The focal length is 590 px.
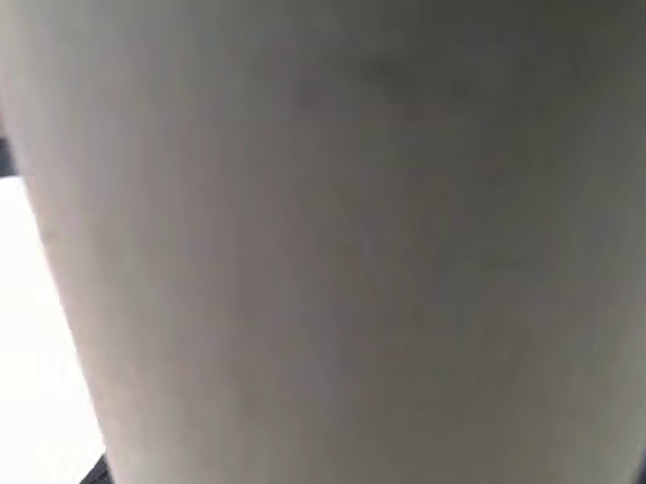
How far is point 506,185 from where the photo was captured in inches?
1.57

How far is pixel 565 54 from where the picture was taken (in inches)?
1.51

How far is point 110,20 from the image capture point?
3.8 cm

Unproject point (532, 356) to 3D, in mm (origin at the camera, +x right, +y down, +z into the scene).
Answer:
(16, 9, 45)

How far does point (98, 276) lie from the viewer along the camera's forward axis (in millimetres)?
46

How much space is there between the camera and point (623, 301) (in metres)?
0.046

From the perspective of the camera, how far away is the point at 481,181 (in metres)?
0.039

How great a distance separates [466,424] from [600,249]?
0.016 m

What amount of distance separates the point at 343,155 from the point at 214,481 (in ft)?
0.103

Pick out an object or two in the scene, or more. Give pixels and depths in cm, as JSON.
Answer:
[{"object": "pale leg", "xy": [354, 269], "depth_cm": 4.0}]

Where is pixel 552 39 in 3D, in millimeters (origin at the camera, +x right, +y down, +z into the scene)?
(14, -12, 38)

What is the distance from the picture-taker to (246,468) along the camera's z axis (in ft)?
0.159

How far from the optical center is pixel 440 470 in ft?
0.160

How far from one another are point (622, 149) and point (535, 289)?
1.1 centimetres
